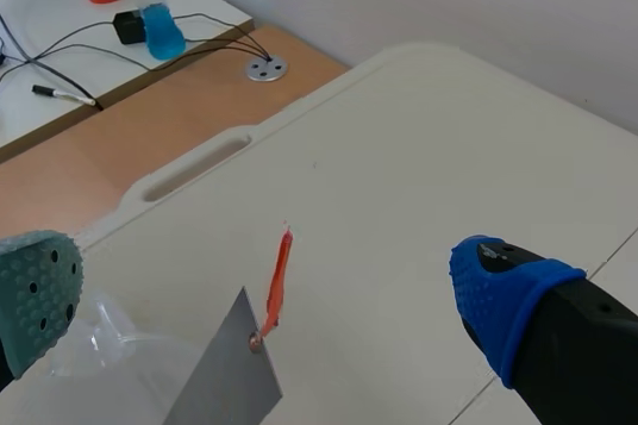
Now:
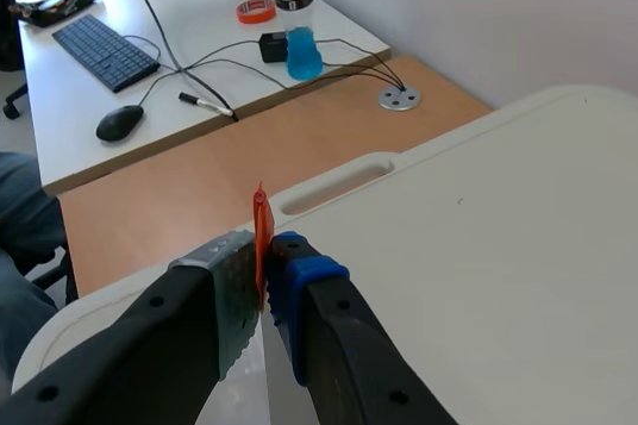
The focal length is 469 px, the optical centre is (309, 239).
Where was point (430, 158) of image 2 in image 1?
[285, 127]
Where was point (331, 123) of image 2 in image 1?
[201, 101]
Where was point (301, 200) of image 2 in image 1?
[164, 185]
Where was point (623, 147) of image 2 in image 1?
[454, 96]
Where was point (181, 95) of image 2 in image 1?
[35, 88]
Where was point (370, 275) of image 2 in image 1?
[237, 248]
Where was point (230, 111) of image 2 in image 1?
[92, 100]
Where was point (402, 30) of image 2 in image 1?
out of view
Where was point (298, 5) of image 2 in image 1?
out of view
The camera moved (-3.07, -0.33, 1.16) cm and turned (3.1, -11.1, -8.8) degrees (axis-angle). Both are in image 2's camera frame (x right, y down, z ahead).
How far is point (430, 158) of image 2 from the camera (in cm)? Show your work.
Same point in image 1: (285, 127)
Lens distortion: small
Without the rotation = (285, 127) rotated by (-3.1, 11.1, 8.8) degrees = (391, 157)
Shift in x = 391 - 430 = -39 px
Pixels from centre = 391 - 309 = 82 px
Depth = (focal length * move right - pixels from centre * move ahead) / shift = (469 * (-3.07) - 82 * 1.16) / (-39) = (-1439.83 - 95.12) / (-39) = -1534.95 / (-39) = 39.4 cm
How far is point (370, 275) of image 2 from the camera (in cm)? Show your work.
Same point in image 1: (237, 248)
Lens distortion: small
Without the rotation = (237, 248) rotated by (-3.1, 11.1, 8.8) degrees = (326, 269)
Shift in x = 326 - 370 = -44 px
Pixels from centre = 326 - 309 = 17 px
Depth = (focal length * move right - pixels from centre * move ahead) / shift = (469 * (-3.07) - 17 * 1.16) / (-44) = (-1439.83 - 19.72) / (-44) = -1459.55 / (-44) = 33.2 cm
